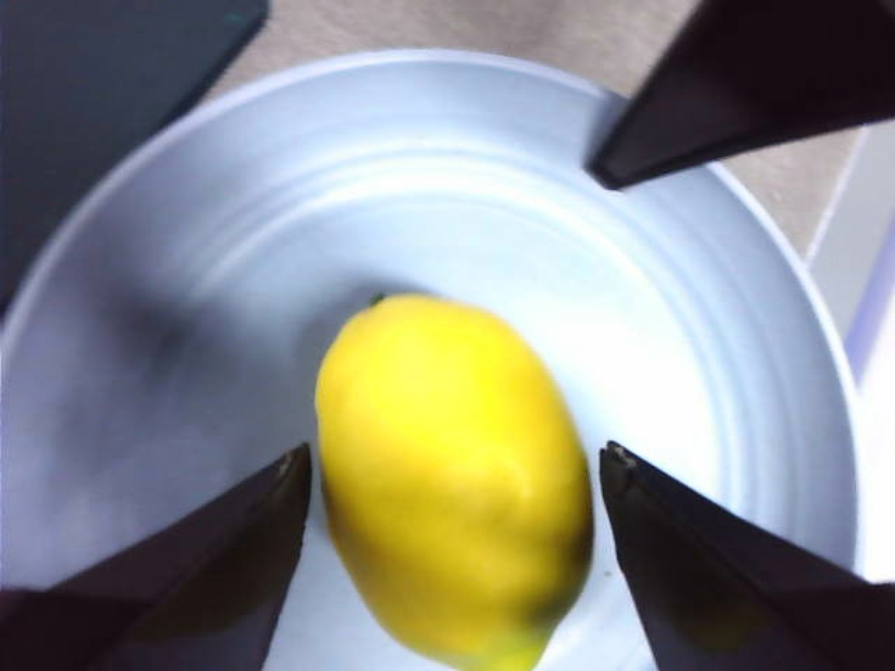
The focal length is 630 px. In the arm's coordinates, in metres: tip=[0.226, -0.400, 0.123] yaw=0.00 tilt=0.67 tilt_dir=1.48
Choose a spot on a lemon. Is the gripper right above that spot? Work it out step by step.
Lemon: at (449, 477)
Going straight down, the gripper lands at: (463, 488)
Gap right in the image ≈ -0.004 m
Gap up in the image ≈ 0.001 m
Image right, in the arm's axes = (cos(yaw), sin(yaw)) = (cos(0.00), sin(0.00)) = (1.000, 0.000)
Image up, in the arm's axes = (-sin(yaw), cos(yaw)) = (0.000, 1.000)
Move = gap right * image right + gap up * image up = -0.004 * (1.000, 0.000) + 0.001 * (0.000, 1.000) = (-0.004, 0.001) m
Goal = tip + move = (0.226, -0.400) + (-0.004, 0.001) = (0.222, -0.399) m
Length of the move = sqrt((-0.004)^2 + 0.001^2) = 0.004 m
Lined up (within 0.02 m)? 0.004 < 0.02, so yes
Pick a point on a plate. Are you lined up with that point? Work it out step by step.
Plate: at (561, 182)
Going straight down, the gripper lands at: (463, 488)
Gap right in the image ≈ 0.034 m
Gap up in the image ≈ 0.095 m
Image right, in the arm's axes = (cos(yaw), sin(yaw)) = (cos(0.00), sin(0.00)) = (1.000, 0.000)
Image up, in the arm's axes = (-sin(yaw), cos(yaw)) = (0.000, 1.000)
Move = gap right * image right + gap up * image up = 0.034 * (1.000, 0.000) + 0.095 * (0.000, 1.000) = (0.034, 0.095) m
Goal = tip + move = (0.226, -0.400) + (0.034, 0.095) = (0.260, -0.305) m
Length of the move = sqrt(0.034^2 + 0.095^2) = 0.101 m
Lined up (within 0.02 m)? 0.101 >= 0.02, so no
